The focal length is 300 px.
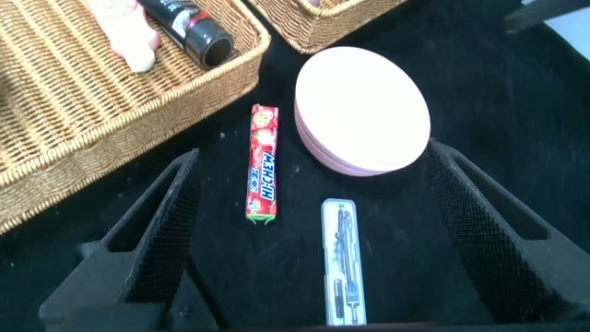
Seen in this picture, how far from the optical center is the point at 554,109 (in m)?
0.489

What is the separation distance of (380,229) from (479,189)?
0.815ft

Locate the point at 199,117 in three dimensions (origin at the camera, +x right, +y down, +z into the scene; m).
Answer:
(-0.097, -0.051, 0.322)

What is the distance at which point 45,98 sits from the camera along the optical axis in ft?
0.945

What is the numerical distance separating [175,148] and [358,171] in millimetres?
187

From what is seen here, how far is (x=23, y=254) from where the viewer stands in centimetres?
24.0

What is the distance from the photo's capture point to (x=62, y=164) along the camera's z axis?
0.743 ft

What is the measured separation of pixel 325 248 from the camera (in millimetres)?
296

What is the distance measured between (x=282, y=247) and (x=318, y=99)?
0.155 meters

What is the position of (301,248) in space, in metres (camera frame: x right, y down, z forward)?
(0.013, 0.083, 0.296)

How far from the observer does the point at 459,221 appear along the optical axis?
9.4 centimetres

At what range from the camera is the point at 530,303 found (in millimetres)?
67

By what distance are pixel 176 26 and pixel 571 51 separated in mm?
717

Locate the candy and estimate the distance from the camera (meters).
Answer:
[261, 161], 0.303 meters

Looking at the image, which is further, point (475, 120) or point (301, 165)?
point (475, 120)

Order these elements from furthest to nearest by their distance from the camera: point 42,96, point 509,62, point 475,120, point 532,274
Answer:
point 509,62, point 475,120, point 42,96, point 532,274

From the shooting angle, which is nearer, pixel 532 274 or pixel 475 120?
pixel 532 274

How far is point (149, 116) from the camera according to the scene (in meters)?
0.259
